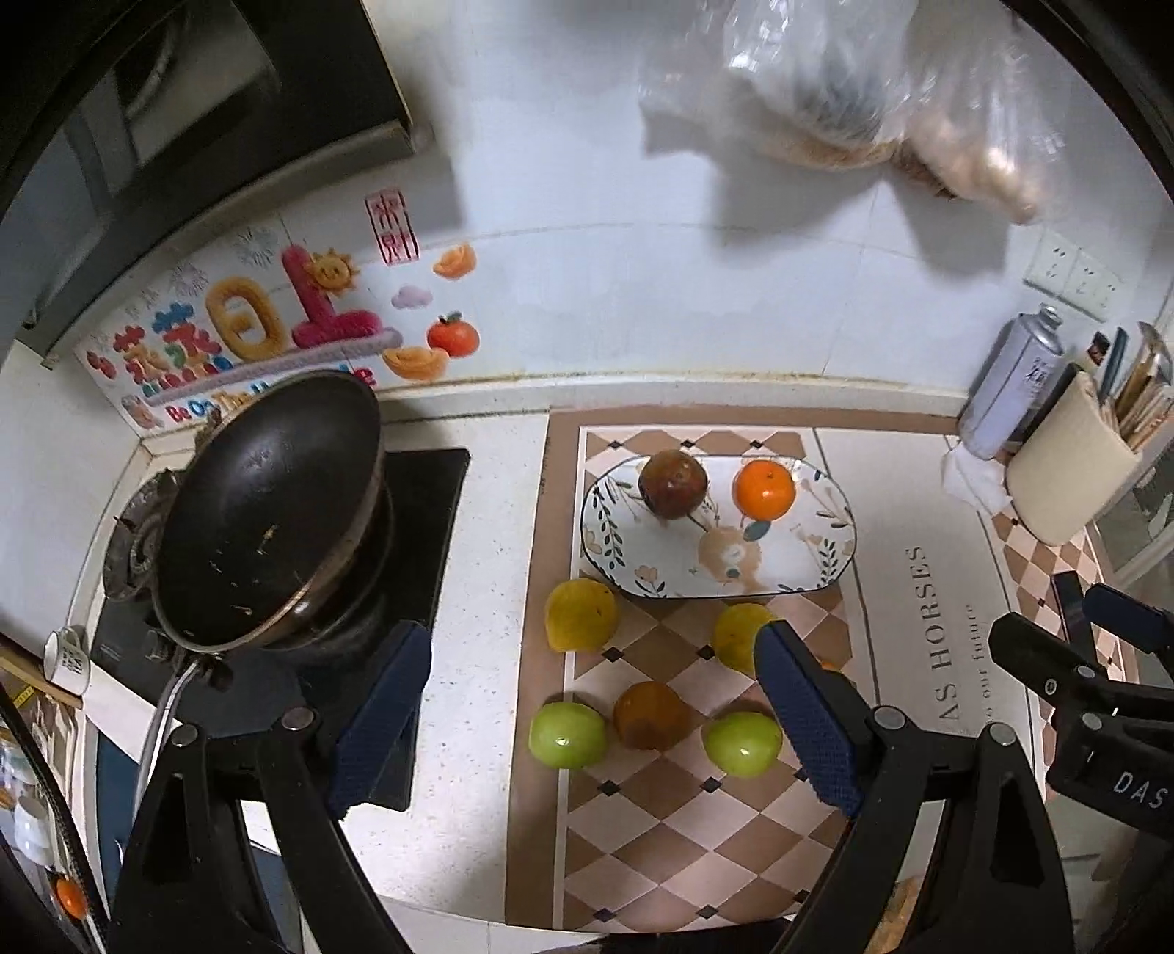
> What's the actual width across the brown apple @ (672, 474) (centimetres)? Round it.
roughly 6cm
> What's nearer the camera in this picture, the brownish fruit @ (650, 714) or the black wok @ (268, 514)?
the brownish fruit
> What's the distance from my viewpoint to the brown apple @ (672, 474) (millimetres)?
roughly 406mm
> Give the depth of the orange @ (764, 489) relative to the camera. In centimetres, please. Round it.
roughly 41cm
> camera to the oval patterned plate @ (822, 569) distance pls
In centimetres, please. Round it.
roughly 39cm
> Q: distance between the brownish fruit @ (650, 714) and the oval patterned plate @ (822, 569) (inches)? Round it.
roughly 9in
